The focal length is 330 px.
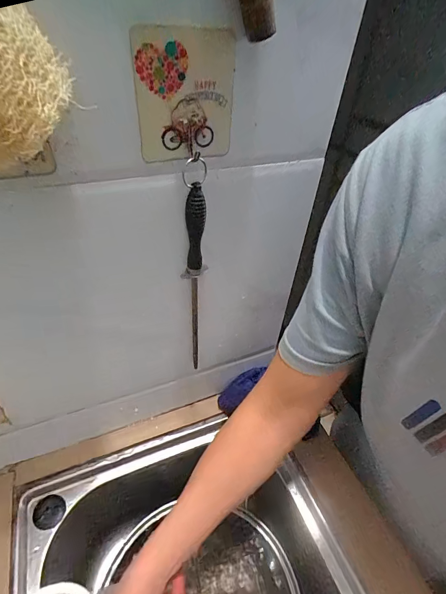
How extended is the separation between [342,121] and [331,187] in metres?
0.065

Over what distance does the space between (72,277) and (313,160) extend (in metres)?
0.261

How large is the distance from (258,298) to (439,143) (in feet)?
0.881

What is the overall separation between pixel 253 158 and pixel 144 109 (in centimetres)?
10.5

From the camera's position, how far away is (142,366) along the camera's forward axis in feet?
1.387

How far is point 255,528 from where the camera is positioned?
1.678ft

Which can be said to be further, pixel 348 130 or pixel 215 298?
pixel 215 298

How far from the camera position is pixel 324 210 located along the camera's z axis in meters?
0.375

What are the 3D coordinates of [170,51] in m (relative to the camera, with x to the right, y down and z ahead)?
(-0.034, -0.160, 0.214)

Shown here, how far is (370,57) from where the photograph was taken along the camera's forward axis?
282 millimetres

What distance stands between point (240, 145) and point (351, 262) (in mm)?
137

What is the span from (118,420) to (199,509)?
19.1 centimetres

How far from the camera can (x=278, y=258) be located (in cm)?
40.0

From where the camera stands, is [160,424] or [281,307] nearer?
[281,307]

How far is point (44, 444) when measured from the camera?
0.449m

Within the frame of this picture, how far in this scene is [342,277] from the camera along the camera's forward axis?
25.8cm

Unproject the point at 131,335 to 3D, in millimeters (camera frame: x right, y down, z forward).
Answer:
(-104, 44, 376)

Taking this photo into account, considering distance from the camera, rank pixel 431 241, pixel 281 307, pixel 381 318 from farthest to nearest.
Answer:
pixel 281 307
pixel 381 318
pixel 431 241

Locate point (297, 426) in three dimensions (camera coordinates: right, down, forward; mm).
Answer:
(80, 139, 353)

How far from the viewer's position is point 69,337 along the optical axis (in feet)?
1.138

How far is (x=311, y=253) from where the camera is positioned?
1.352 feet

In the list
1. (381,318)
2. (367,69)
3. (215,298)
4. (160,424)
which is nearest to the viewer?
(381,318)
